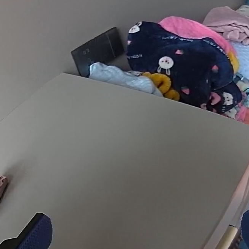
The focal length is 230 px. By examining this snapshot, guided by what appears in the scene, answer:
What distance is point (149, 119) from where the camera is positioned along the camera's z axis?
1.183 feet

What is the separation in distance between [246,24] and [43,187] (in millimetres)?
769

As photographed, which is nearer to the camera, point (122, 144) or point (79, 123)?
point (122, 144)

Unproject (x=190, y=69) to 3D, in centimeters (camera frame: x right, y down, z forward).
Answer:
(15.0, -13.0, 51.3)

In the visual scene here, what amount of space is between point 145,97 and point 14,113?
30.9cm

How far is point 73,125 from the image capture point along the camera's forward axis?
40.0 centimetres

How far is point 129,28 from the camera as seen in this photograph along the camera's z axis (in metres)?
0.705

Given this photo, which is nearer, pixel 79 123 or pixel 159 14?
pixel 79 123

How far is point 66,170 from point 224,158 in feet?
0.708

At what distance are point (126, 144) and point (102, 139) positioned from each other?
0.043m

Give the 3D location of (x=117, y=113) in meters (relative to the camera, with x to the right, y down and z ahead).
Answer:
(-0.013, -0.020, 0.393)

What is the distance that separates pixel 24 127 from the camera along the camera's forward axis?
17.40 inches

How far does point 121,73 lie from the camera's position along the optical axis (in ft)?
2.052

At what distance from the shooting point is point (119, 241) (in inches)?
8.91

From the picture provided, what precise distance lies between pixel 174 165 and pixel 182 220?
0.077 metres

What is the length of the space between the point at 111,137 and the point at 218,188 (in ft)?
0.572

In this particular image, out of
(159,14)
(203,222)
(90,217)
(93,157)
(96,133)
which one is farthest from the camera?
(159,14)

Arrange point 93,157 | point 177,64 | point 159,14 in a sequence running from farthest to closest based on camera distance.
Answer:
point 159,14 > point 177,64 > point 93,157

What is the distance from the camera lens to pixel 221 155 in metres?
0.274

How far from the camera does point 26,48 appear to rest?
49.4 centimetres

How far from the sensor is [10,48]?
1.526ft

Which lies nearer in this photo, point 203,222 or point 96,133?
point 203,222

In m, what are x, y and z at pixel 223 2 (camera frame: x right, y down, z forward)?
(0.554, -0.734, 1.139)
